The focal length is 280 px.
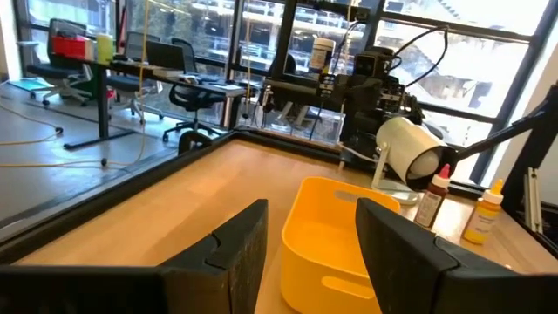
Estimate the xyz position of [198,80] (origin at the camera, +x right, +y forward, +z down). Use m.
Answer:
(-0.716, 2.418, -0.686)

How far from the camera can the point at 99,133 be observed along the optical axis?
3.270m

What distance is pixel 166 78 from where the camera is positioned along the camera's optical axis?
7.413ft

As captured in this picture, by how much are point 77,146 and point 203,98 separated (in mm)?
1413

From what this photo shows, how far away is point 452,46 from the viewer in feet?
9.777

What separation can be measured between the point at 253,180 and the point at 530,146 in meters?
0.655

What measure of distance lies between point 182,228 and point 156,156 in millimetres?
2949

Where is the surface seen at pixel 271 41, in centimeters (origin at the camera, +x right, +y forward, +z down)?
(-12.1, 332.9, -140.9)

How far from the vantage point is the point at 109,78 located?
3.357 m

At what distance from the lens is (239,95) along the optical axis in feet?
8.204

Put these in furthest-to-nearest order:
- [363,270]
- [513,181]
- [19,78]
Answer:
[19,78]
[513,181]
[363,270]

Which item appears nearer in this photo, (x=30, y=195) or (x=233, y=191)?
(x=233, y=191)

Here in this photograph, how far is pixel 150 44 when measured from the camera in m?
2.632

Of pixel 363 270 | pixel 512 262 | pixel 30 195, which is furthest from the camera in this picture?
pixel 30 195

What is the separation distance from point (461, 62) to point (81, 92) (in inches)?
184.90

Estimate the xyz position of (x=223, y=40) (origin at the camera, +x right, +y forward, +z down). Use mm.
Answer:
(-694, 3354, -1431)

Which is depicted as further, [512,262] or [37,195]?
[37,195]

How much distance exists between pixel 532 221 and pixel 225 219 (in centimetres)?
66.7

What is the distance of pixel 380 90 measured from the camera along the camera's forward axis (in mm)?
573

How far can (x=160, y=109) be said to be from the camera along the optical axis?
4.187 metres

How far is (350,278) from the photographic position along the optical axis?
0.279 meters

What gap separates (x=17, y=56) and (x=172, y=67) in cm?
319.0

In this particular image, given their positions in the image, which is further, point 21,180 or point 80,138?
point 80,138
